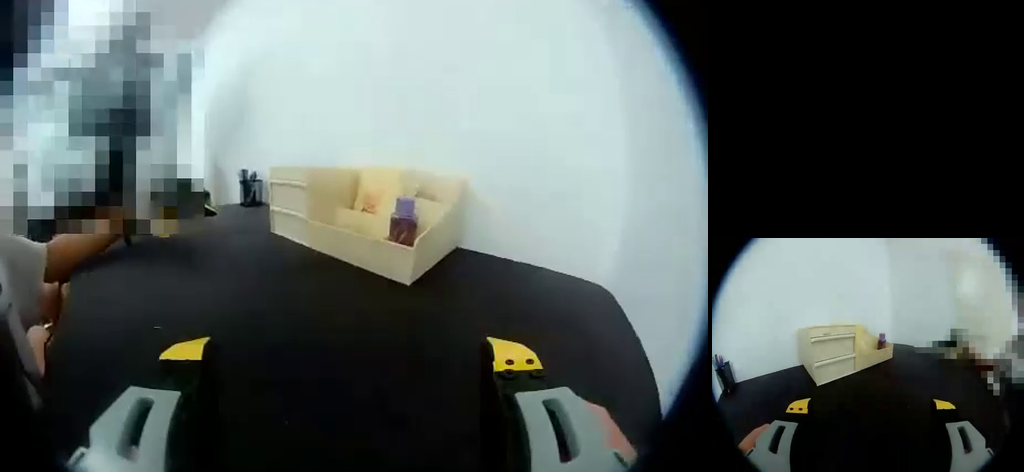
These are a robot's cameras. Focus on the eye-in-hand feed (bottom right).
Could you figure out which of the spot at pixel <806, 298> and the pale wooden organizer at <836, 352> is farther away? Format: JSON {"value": "spot at pixel <806, 298>"}
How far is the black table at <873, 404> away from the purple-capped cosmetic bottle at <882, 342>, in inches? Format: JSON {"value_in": 11.6}
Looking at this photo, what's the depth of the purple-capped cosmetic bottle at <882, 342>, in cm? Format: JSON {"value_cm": 43.4}
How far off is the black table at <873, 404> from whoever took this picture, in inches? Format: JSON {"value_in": 7.2}
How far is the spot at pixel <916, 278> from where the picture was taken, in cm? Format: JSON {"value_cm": 58.4}
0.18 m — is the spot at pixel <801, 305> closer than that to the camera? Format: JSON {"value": false}
